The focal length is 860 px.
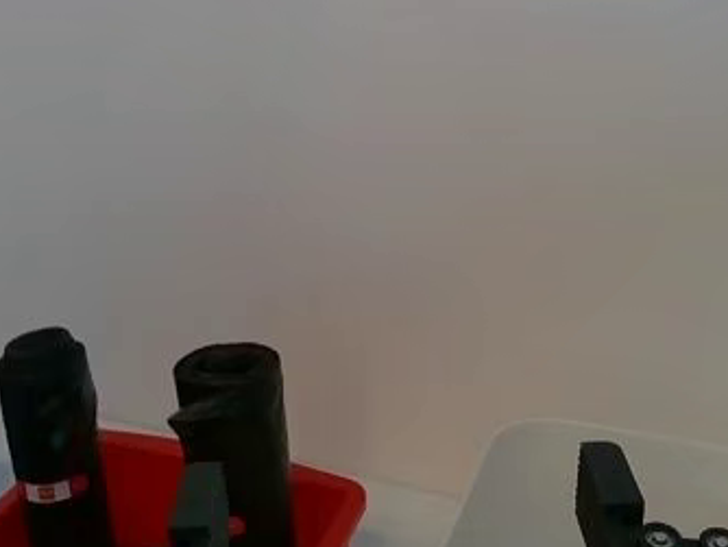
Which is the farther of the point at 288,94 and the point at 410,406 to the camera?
the point at 410,406

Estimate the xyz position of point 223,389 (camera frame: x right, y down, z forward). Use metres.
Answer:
(-0.059, 0.048, 0.368)

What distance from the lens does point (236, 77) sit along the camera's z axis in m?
0.488

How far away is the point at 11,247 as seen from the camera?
1.978 feet

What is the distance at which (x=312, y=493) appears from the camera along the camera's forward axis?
45.8cm

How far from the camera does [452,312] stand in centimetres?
50.3

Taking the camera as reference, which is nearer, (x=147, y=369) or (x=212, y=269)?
(x=212, y=269)

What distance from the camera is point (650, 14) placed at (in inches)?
15.52

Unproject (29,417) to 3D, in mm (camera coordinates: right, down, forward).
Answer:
(-152, 65, 398)

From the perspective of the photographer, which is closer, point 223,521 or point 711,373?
point 223,521

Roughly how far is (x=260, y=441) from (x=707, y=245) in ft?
0.793

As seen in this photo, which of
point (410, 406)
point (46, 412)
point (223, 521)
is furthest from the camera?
point (410, 406)

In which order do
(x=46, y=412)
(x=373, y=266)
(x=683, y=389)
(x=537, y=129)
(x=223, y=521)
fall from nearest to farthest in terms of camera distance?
(x=223, y=521)
(x=46, y=412)
(x=537, y=129)
(x=683, y=389)
(x=373, y=266)

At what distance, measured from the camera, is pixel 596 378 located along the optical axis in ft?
1.599

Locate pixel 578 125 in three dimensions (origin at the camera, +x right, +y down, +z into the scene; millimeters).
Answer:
(109, -75, 429)

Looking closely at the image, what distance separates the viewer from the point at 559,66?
0.421 m

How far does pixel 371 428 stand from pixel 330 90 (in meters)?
0.221

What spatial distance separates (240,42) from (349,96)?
0.071m

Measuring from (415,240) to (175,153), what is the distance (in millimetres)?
158

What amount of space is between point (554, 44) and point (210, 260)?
10.04 inches

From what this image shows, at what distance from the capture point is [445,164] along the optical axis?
465 millimetres

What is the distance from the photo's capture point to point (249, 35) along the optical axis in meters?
0.475

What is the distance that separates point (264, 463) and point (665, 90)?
0.256 meters
